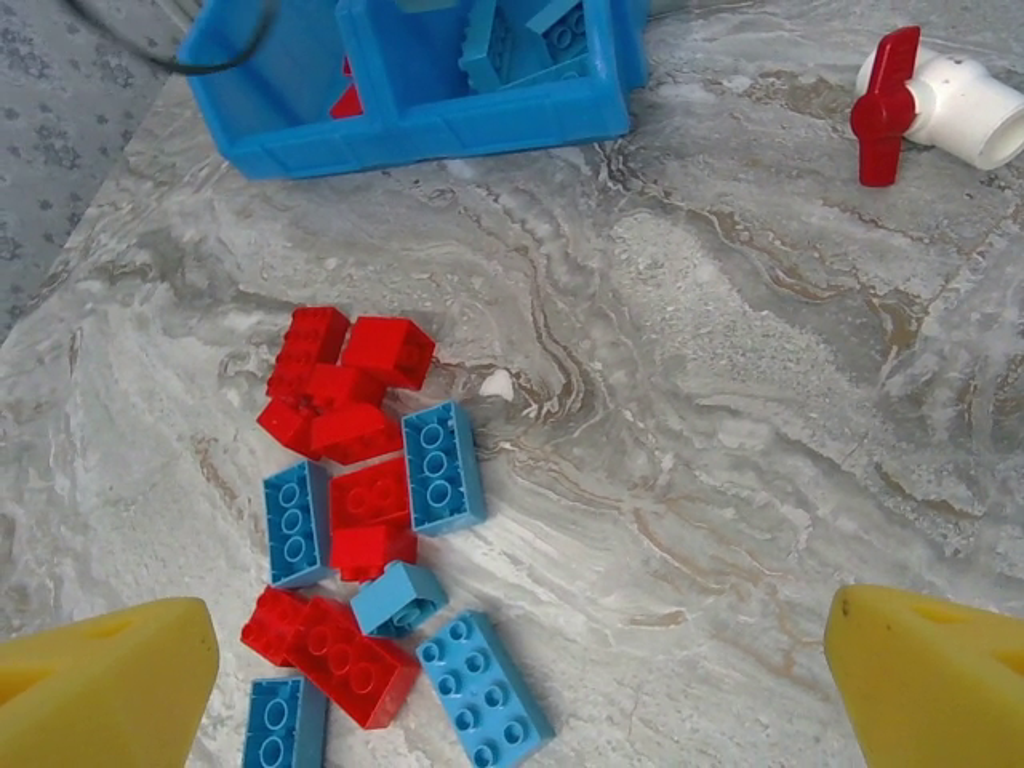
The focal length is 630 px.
Would the horizontal pixel coordinate of the centre be smaller than that of the glossy light-blue four-stud lego at 293,492?
no
On a centred gripper, which side is a bumper pad against the glossy light-blue four-stud lego at 293,492 least needed, right or left?
right
